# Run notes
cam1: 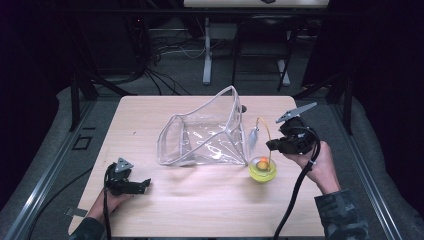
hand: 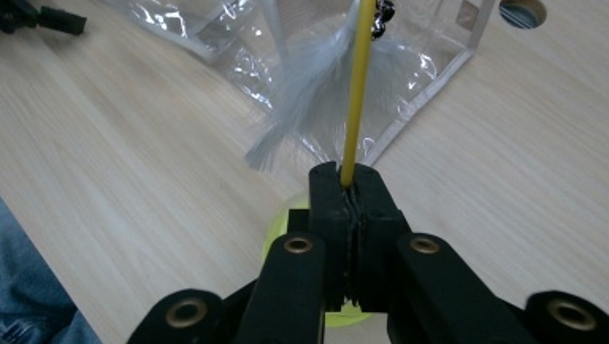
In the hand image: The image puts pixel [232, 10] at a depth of 38.5 cm.
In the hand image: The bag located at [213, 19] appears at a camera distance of 38.3 cm.
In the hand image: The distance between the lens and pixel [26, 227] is 32.4 cm.
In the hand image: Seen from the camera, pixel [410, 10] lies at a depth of 37.2 cm.
